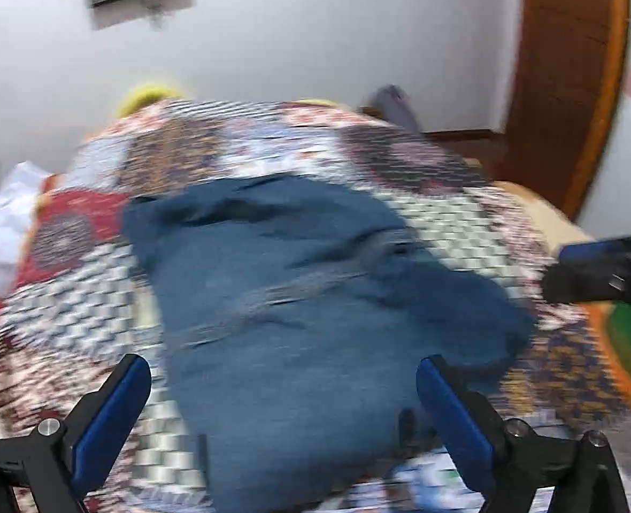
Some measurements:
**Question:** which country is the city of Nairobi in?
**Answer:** Kenya

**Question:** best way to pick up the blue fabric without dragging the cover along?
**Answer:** pinch a raised fold, lift slowly

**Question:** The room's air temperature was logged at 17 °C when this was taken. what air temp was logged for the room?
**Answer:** 17 °C

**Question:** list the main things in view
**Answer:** blue cloth, patchwork cover, gripper fingers, brown door, pale wall

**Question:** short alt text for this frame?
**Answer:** Blue garment on a patchwork cover

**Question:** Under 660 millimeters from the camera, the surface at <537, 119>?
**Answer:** No.

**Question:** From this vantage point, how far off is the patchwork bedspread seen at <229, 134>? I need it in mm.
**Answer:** 557 millimeters.

